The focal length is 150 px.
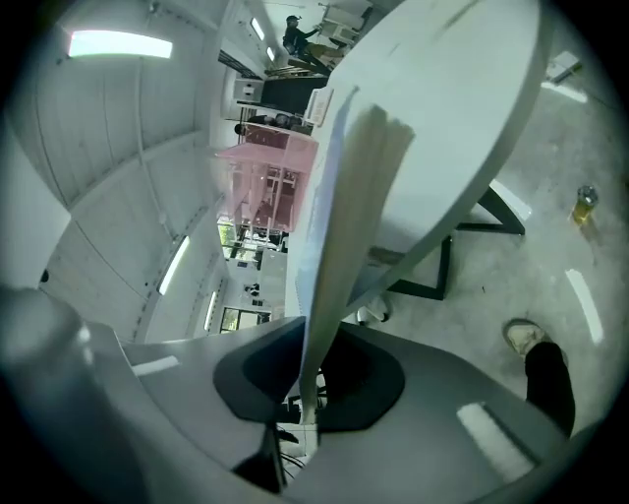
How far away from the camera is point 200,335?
10.482ft

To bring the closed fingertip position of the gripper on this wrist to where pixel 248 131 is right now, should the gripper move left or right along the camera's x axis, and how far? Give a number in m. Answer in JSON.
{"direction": "left", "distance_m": 0.260}

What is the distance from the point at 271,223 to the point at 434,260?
879 mm

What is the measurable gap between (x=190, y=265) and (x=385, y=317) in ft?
13.865

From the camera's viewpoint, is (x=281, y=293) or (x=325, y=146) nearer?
(x=325, y=146)

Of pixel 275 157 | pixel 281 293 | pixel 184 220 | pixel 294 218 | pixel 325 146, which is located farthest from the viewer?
pixel 184 220

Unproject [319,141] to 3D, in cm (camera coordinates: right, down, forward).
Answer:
(1.2, -29.1, 35.6)

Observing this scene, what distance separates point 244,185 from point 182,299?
13.201ft

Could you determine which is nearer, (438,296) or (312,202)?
(312,202)

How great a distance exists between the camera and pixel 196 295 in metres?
3.441

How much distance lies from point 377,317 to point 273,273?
882 millimetres

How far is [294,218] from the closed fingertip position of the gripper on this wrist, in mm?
470

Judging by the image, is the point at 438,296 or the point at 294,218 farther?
the point at 438,296

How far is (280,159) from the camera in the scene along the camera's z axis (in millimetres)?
386

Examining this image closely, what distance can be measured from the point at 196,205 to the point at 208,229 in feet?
3.362

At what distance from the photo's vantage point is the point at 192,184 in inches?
101.36

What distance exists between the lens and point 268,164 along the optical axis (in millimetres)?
380

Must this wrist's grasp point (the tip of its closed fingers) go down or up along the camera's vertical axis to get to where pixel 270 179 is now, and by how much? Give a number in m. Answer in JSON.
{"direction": "up", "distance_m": 0.263}

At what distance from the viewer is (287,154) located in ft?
1.185

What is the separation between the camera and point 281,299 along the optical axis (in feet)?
3.972

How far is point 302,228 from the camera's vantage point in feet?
1.414

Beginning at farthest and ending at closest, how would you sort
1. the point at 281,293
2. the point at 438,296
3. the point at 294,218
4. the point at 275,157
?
the point at 281,293 → the point at 438,296 → the point at 294,218 → the point at 275,157

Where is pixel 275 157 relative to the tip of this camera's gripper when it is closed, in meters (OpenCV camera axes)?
(-0.115, -0.328, 0.297)

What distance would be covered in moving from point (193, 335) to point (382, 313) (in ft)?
14.591

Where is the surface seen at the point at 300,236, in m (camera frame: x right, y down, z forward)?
(-0.046, -0.033, 0.443)

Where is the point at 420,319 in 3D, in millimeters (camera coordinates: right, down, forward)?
(626, 431, 730)

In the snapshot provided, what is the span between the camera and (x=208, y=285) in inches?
150.21
